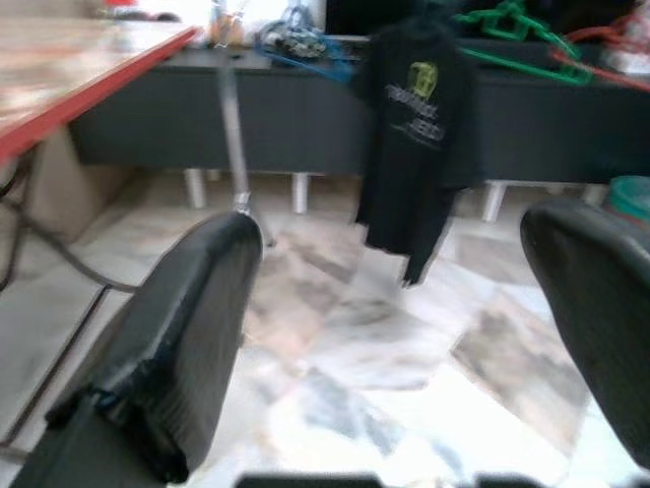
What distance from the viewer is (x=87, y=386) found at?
2.37 inches

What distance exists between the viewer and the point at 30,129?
0.378m

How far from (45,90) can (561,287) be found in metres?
0.481

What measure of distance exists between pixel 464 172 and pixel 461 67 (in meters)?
0.201

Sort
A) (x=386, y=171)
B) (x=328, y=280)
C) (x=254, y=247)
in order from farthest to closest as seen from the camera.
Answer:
(x=328, y=280) > (x=386, y=171) > (x=254, y=247)

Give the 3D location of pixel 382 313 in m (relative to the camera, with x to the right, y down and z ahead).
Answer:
(0.155, 0.203, 1.164)

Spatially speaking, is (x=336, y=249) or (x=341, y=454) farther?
(x=336, y=249)

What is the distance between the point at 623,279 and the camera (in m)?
0.070

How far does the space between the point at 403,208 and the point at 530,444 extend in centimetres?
58.2

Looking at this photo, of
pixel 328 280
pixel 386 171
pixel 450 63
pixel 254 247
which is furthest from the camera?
pixel 328 280

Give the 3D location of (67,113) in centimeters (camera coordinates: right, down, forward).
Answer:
(-27.6, -13.6, 43.1)

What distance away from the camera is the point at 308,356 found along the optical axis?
1033mm

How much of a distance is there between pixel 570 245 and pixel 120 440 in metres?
0.088

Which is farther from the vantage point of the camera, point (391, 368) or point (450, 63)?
point (391, 368)

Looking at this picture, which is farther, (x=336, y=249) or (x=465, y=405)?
(x=336, y=249)

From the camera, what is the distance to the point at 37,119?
1.250 feet

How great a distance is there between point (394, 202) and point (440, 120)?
24.3cm

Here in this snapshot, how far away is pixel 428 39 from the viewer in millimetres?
815

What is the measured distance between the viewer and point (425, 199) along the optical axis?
3.109 ft

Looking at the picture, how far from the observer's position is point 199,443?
78 mm

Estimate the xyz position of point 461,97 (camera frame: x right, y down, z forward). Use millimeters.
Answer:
(261, -282, 798)

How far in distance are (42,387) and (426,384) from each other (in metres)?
0.844

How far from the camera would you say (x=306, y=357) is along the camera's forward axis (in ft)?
3.380
